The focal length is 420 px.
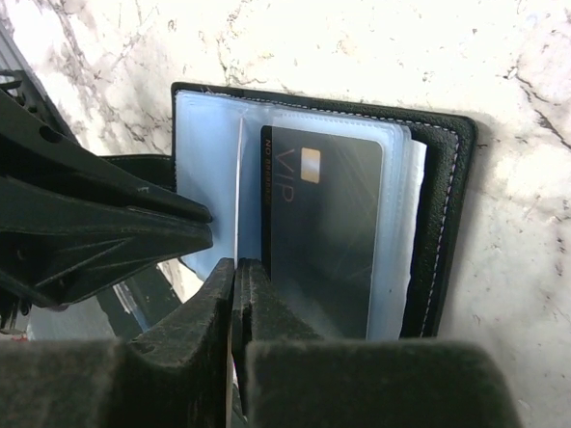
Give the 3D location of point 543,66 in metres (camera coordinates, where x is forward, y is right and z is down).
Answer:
(0.101, 0.061, -0.035)

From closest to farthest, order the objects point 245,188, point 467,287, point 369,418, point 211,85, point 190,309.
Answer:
point 369,418 → point 190,309 → point 467,287 → point 245,188 → point 211,85

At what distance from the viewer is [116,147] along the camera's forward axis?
0.298 m

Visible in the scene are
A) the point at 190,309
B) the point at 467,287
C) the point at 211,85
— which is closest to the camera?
the point at 190,309

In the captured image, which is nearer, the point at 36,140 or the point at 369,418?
the point at 369,418

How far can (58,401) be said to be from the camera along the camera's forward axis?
0.030 metres

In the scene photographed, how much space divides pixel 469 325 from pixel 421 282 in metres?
0.019

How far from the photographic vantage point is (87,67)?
1.020 feet

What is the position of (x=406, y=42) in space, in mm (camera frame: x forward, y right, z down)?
(125, 35, -50)

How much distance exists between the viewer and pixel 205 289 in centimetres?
10.9

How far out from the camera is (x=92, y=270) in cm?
19.2

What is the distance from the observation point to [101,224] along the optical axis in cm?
16.2

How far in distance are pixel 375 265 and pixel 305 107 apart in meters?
0.063

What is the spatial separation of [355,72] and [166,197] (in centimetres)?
10.0

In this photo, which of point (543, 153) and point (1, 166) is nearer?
point (543, 153)

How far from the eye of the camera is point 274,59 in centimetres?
16.5

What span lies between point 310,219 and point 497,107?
0.069 m

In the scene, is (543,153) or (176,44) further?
(176,44)

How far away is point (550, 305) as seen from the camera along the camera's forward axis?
0.109 meters

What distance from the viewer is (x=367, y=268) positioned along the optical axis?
13.7 cm

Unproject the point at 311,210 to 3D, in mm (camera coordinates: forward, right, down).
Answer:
(152, 9, -1)

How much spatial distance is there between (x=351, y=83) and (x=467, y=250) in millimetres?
64

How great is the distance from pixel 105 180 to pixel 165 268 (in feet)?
0.359
